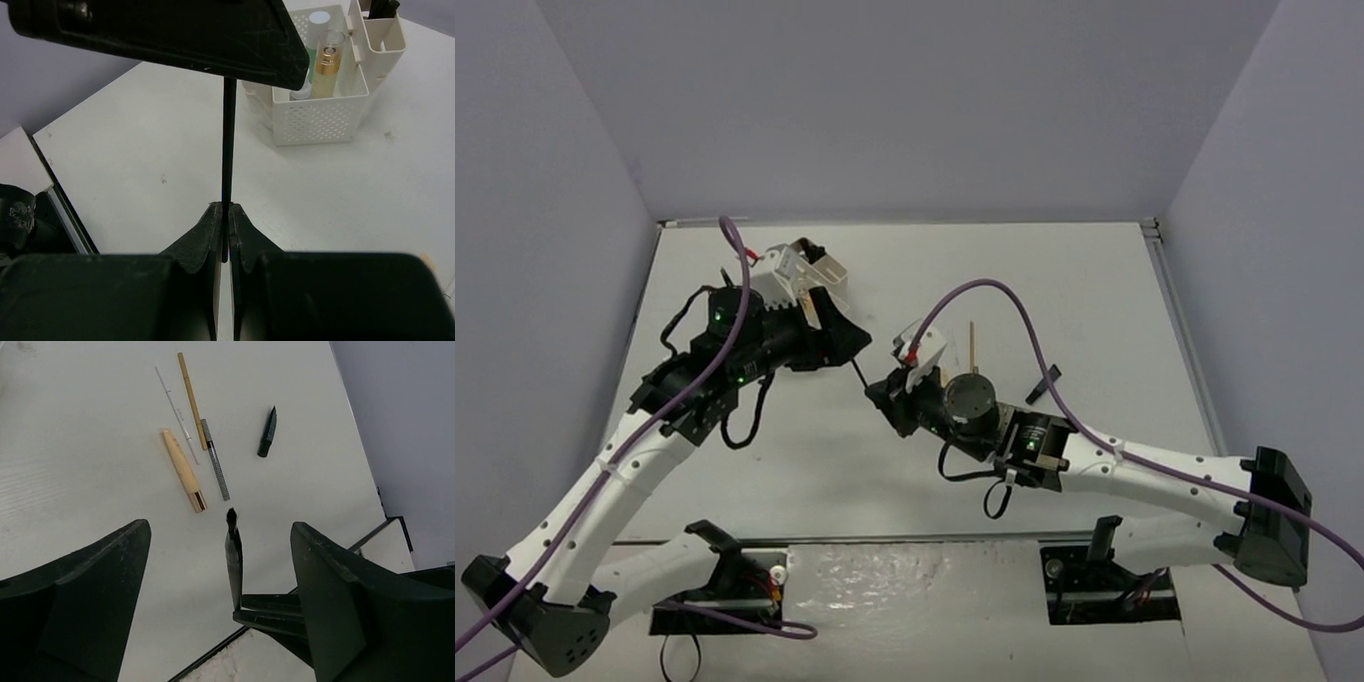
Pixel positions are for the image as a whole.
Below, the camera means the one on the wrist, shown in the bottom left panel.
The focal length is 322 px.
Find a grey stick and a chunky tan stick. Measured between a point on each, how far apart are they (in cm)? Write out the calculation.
Grey stick: at (215, 461), depth ≈ 48.8 cm
Chunky tan stick: at (184, 459), depth ≈ 44.6 cm
Difference across the image ≈ 4.1 cm
Depth difference = 48.8 - 44.6 = 4.2 cm
Total distance = sqrt(difference across the image^2 + depth difference^2) = sqrt(4.1^2 + 4.2^2) = 5.9 cm
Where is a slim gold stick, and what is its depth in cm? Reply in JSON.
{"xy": [189, 396], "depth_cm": 48.1}
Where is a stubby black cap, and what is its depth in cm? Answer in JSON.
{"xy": [266, 432], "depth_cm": 54.8}
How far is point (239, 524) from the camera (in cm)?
50.2
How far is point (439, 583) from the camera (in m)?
0.16
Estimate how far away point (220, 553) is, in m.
0.47
